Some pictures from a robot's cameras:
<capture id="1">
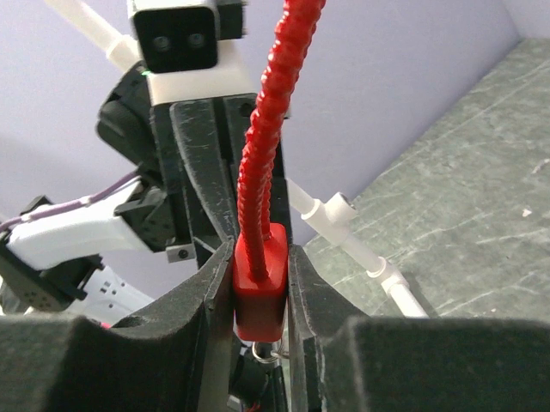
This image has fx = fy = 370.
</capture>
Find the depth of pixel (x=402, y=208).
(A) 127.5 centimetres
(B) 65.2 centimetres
B
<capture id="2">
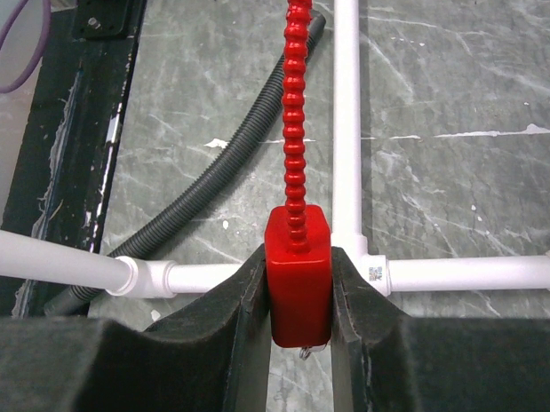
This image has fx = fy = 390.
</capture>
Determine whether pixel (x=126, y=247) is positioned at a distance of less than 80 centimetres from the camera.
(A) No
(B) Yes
B
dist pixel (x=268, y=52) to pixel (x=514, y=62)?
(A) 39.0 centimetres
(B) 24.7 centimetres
B
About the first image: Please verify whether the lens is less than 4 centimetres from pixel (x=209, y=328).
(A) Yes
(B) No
B
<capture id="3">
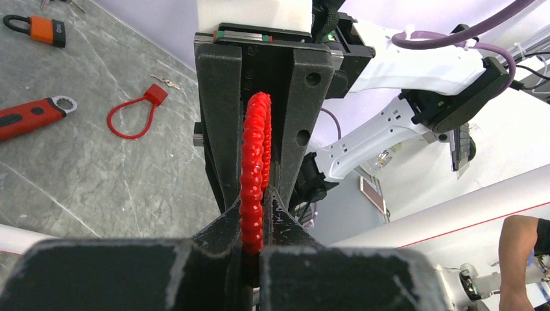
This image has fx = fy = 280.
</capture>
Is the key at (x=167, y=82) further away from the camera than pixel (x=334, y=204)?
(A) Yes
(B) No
B
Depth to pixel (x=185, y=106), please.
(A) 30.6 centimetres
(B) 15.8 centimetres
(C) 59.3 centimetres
C
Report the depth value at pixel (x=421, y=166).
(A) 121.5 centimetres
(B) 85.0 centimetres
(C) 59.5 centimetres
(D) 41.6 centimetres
A
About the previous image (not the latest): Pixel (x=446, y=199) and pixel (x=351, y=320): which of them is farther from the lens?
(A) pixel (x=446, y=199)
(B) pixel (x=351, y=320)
A
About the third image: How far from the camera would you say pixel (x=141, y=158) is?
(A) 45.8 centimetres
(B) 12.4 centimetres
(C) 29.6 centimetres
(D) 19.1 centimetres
A
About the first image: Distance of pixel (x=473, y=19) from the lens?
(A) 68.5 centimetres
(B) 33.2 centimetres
A
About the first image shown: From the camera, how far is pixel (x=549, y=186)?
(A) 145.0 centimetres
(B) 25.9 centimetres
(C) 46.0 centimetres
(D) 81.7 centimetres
C
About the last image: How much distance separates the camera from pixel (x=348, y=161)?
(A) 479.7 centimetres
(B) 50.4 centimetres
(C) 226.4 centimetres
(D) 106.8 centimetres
B
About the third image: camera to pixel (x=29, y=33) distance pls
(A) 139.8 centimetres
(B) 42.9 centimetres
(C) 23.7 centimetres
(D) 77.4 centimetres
B
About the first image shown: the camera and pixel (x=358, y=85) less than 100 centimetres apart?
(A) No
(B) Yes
B
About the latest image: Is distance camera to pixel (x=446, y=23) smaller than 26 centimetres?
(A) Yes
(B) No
B
